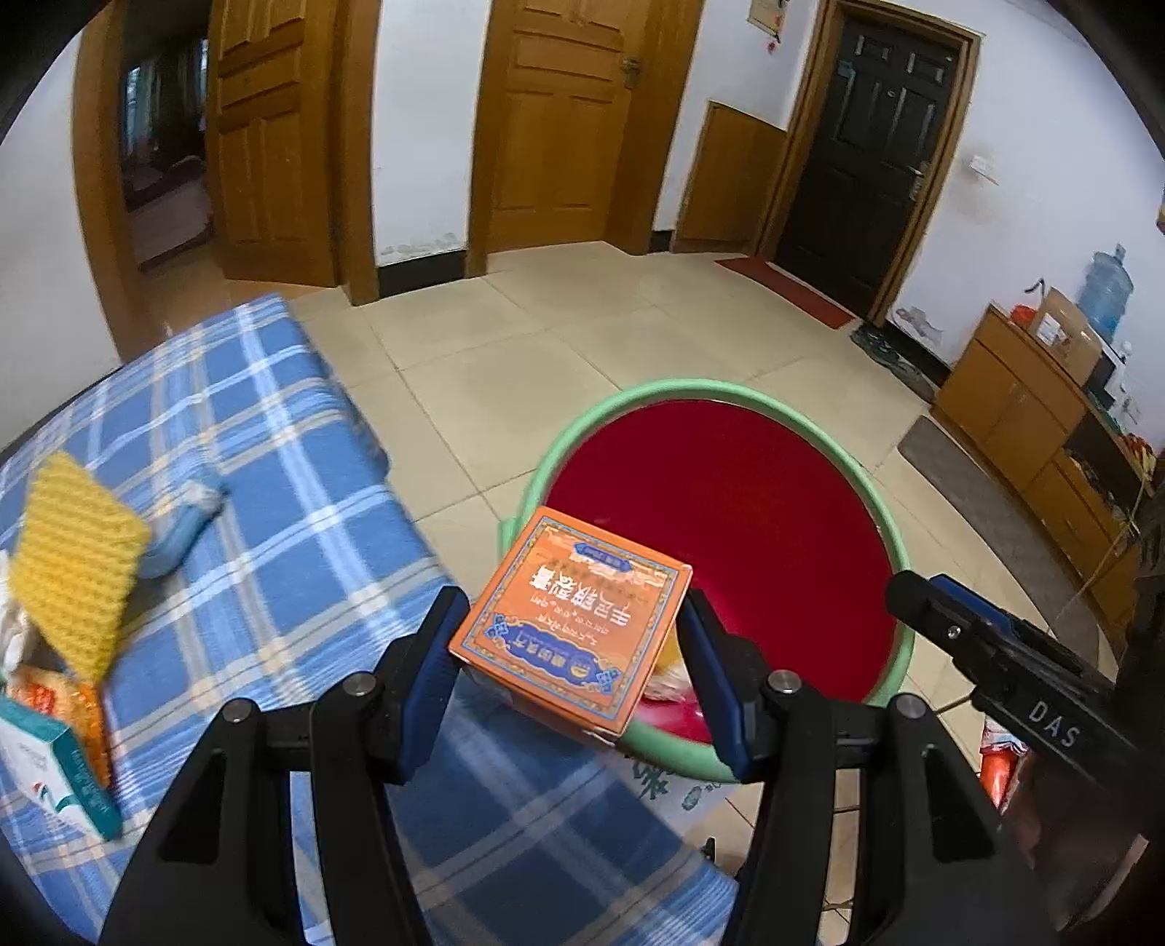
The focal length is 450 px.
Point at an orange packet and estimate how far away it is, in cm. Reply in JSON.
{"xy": [568, 625], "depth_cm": 9.9}
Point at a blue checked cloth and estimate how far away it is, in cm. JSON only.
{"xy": [523, 842], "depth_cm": 11.0}
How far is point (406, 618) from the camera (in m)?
0.16
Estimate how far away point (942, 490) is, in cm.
116.7
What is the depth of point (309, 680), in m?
0.13
